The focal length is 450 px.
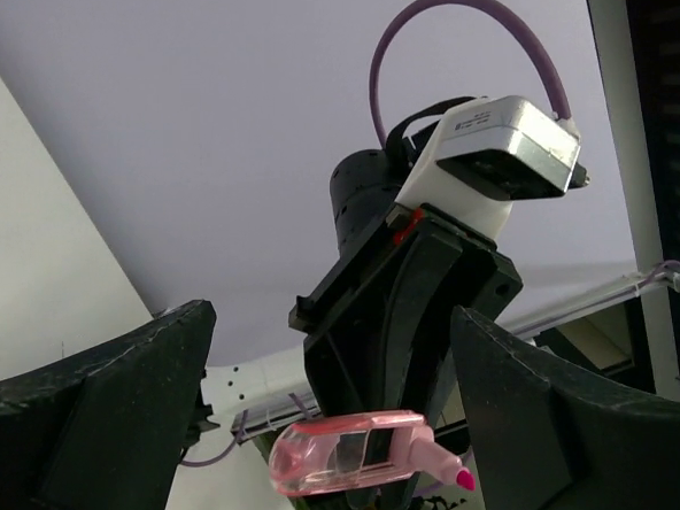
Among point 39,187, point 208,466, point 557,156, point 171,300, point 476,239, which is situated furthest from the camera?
point 171,300

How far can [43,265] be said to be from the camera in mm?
598

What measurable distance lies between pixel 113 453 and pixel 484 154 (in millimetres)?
154

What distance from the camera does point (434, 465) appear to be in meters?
0.171

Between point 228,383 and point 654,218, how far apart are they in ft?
8.855

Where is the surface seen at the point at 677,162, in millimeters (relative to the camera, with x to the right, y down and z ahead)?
(1690, -463, 2218)

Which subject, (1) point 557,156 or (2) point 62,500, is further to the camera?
(1) point 557,156

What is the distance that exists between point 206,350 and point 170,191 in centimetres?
69.2

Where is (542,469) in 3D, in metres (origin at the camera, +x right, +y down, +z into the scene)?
(0.035, 0.037, 0.077)

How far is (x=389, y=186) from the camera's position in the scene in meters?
0.278

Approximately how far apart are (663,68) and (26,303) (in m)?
2.534

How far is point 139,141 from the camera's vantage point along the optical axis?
74.8 cm

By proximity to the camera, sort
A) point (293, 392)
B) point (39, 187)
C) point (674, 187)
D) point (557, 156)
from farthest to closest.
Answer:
point (674, 187) > point (39, 187) > point (293, 392) > point (557, 156)

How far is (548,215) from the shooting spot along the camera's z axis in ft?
2.616

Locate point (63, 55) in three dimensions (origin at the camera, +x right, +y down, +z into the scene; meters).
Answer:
(-0.426, -0.307, 0.700)

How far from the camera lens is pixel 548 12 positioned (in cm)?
68.9

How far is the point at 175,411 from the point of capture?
0.118 m

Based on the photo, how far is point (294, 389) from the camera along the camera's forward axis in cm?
56.0

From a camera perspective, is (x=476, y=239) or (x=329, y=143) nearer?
(x=476, y=239)

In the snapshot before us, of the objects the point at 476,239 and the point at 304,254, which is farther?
the point at 304,254

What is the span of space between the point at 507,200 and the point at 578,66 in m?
0.657

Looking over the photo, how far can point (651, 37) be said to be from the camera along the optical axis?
2.007 metres
